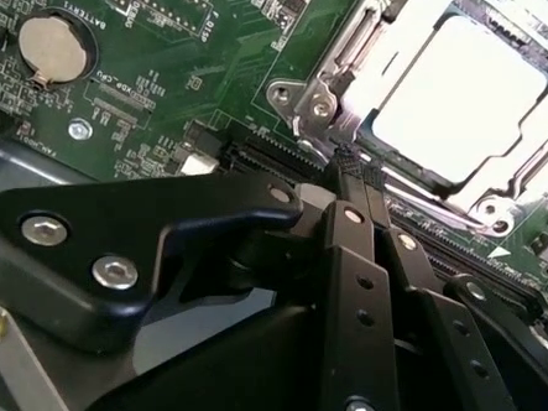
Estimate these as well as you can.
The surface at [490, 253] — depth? 18.3 centimeters
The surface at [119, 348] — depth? 7.4 centimeters
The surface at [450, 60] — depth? 13.9 centimeters
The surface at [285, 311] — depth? 8.6 centimeters
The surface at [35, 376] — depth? 6.9 centimeters
